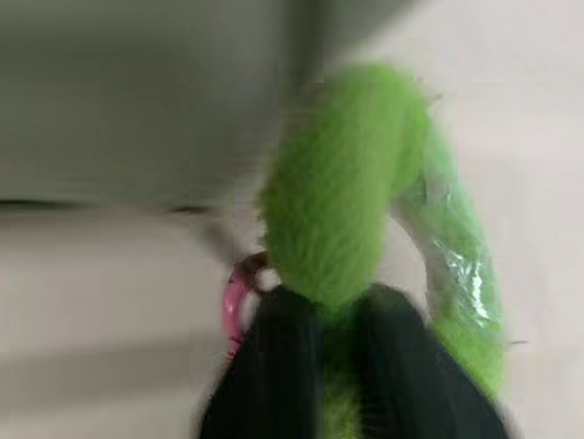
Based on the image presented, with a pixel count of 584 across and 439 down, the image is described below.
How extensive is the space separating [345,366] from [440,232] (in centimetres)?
3.9

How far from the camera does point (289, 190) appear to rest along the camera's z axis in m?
0.078

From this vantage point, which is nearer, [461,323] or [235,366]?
[235,366]

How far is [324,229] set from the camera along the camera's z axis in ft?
0.256

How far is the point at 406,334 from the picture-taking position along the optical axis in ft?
0.245

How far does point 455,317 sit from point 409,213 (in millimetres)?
21

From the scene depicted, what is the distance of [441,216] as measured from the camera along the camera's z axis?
107 mm

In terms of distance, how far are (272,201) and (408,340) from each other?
0.027 metres

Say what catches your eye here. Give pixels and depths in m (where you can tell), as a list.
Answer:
- green plush keychain (357, 205): 0.079 m
- pink ring (240, 296)

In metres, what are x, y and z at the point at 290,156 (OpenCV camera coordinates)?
(0.000, -0.009, 0.080)

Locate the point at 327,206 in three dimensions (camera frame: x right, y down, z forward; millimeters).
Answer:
(5, -2, 78)

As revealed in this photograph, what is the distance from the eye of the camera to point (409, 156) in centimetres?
9.8

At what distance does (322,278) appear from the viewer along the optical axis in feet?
0.259

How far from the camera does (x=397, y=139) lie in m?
0.088

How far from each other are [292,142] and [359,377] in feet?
0.116

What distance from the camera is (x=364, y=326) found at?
76mm
